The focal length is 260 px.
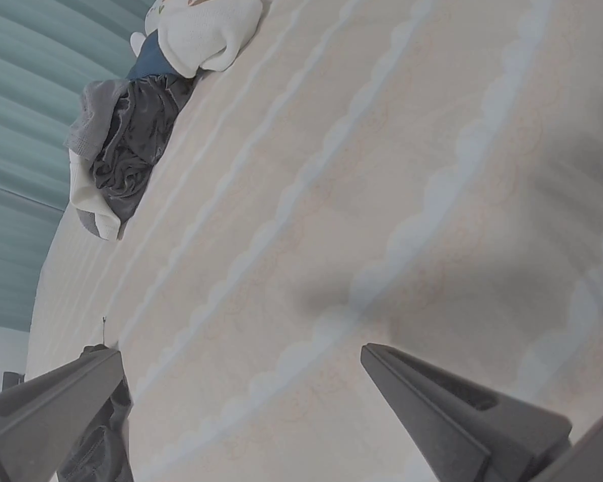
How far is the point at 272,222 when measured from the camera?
0.18 metres

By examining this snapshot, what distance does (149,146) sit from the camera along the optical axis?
33.0 centimetres

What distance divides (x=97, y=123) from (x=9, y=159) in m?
1.59

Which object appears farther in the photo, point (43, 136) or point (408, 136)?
point (43, 136)

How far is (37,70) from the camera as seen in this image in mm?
752

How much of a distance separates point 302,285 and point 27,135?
5.974ft

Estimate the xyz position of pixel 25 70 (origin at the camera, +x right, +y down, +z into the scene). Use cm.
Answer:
(-138.2, -90.1, 70.4)

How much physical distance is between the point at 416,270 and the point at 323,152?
9.2cm

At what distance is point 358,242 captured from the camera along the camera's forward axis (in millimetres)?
138

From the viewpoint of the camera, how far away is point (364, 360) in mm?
99

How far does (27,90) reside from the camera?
77.1 centimetres

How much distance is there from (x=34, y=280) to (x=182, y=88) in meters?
2.34

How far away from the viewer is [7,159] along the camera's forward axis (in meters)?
0.89

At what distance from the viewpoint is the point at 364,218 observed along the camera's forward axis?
0.456 feet

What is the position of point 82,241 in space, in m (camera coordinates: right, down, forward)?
(-0.549, 0.010, 0.519)

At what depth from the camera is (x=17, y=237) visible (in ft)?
3.85

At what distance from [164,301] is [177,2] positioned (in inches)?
26.42

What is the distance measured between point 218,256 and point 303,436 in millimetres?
137

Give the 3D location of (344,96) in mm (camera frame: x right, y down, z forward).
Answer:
(33, -97, 168)

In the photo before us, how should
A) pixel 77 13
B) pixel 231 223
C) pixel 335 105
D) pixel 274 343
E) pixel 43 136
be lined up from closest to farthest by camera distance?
pixel 274 343 → pixel 335 105 → pixel 231 223 → pixel 77 13 → pixel 43 136

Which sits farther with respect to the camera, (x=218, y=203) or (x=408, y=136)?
(x=218, y=203)

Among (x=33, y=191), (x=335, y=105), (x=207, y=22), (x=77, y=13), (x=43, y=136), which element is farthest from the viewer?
(x=33, y=191)

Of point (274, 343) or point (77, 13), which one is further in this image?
point (77, 13)
